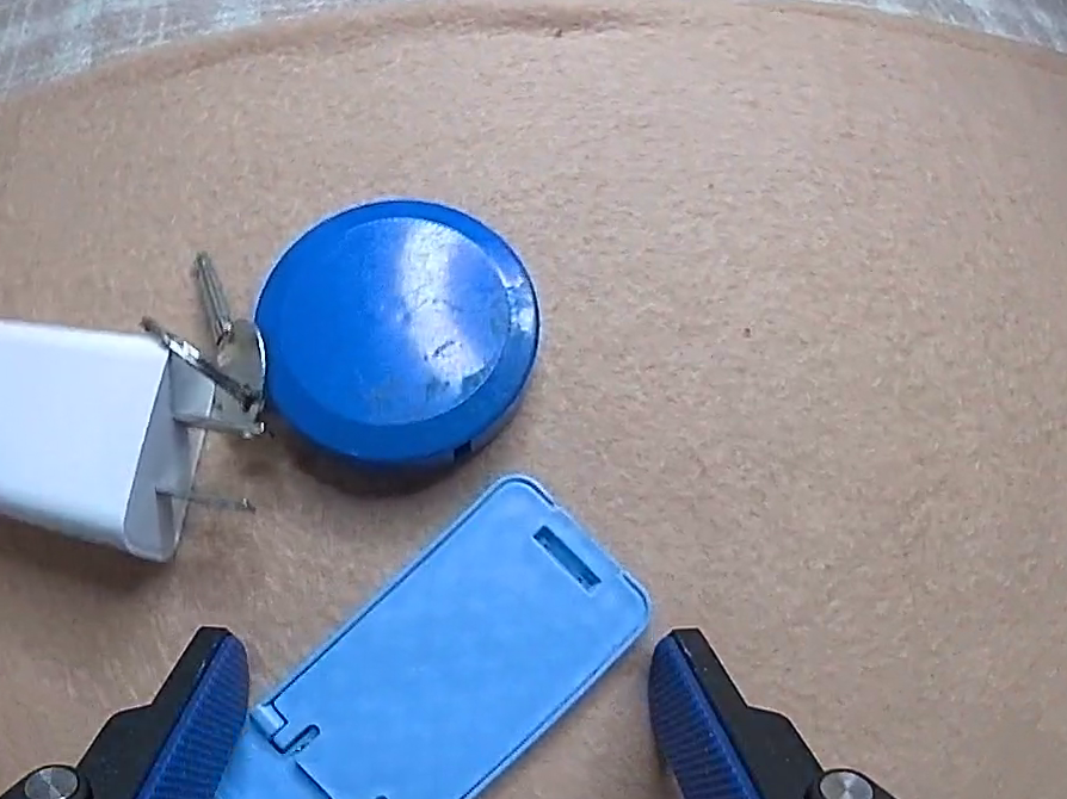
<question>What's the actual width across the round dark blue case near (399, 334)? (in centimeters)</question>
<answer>4.7 cm wide.</answer>
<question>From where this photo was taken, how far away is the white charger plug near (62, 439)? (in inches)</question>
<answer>That's 4.3 in.</answer>
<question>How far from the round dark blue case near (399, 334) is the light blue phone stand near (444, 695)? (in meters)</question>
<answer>0.061 m</answer>
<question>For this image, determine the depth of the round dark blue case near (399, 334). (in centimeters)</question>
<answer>It's about 12.3 cm away.</answer>
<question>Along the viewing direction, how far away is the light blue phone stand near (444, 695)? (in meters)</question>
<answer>Estimated at 0.116 m.</answer>
